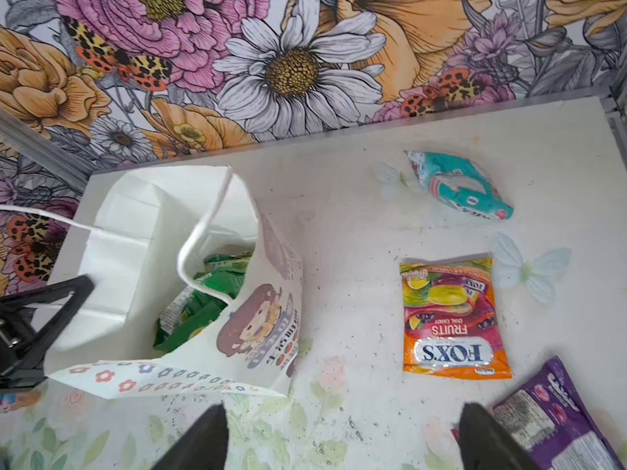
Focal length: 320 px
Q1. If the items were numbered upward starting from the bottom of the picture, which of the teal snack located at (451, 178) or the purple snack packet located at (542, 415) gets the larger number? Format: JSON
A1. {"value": "the teal snack"}

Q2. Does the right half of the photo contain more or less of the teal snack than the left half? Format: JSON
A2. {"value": "more"}

